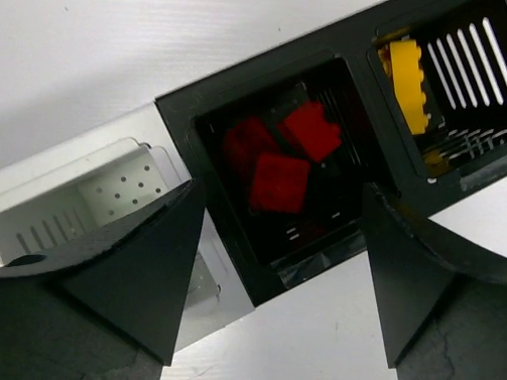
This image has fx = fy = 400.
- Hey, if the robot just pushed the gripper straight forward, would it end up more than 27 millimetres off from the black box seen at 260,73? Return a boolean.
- False
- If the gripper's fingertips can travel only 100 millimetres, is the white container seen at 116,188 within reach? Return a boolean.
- False
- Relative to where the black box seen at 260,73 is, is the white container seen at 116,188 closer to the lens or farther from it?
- Farther.
